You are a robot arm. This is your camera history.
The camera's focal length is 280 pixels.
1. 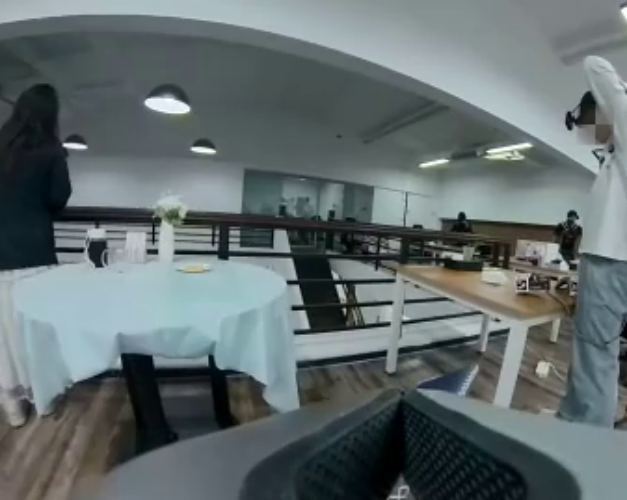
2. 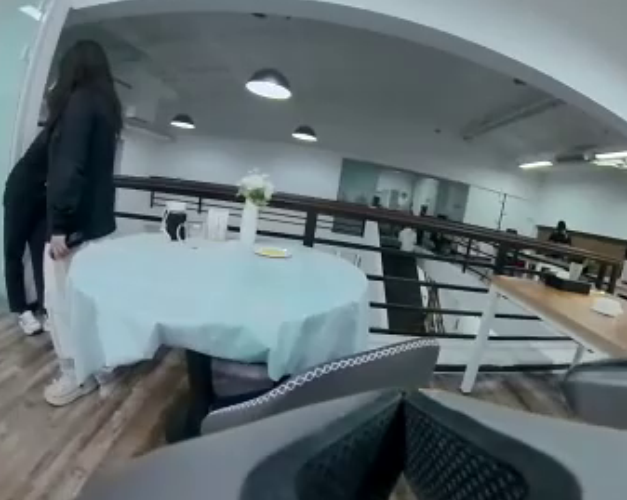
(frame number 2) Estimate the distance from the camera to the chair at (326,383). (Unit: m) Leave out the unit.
0.31
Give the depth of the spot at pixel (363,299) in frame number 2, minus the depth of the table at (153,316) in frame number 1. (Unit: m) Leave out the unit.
0.17
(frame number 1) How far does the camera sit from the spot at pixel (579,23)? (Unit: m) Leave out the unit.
1.71
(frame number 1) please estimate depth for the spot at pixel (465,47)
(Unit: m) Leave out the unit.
1.96
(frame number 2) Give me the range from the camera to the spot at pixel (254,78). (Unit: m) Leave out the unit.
2.93
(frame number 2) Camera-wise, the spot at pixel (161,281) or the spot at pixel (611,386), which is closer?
spot at pixel (611,386)
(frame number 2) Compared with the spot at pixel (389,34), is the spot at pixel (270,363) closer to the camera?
Yes
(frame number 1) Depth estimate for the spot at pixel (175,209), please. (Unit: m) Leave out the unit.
1.33
